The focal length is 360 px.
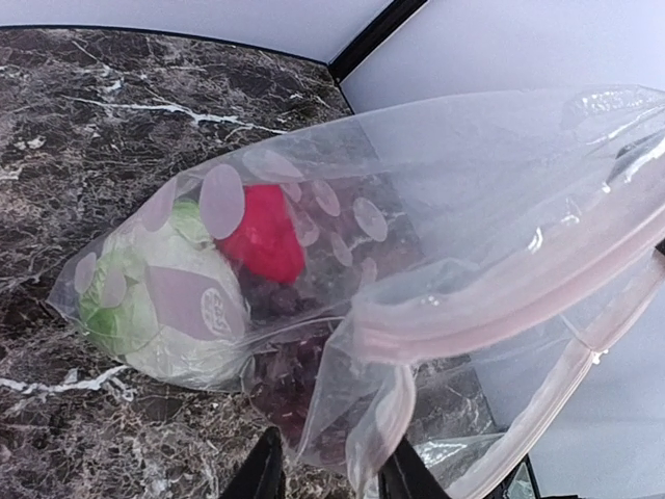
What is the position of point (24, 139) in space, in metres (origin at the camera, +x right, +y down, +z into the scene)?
(-0.254, -0.094, 0.218)

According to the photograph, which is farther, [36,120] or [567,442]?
[567,442]

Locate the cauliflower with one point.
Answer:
[155,308]

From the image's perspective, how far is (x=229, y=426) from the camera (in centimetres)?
24.4

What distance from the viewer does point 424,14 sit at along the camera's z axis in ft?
1.626

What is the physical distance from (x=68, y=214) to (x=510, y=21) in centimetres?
60.1

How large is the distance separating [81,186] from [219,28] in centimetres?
32.5

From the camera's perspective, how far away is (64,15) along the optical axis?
27.7cm

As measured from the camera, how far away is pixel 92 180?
25.1cm

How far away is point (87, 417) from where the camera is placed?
185mm

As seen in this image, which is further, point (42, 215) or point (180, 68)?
point (180, 68)

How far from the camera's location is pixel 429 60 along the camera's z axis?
1.679ft

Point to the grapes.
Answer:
(272, 299)

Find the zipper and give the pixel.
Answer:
(499, 300)

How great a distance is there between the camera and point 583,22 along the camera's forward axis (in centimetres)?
33.4

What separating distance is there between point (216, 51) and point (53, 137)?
10.06 inches

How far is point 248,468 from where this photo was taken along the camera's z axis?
0.069 metres

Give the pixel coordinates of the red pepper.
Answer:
(265, 234)

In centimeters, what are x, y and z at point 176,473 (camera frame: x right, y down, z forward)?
(-10.4, 15.8, 20.4)

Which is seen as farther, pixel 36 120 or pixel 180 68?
pixel 180 68

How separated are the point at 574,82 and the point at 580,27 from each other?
0.087 m
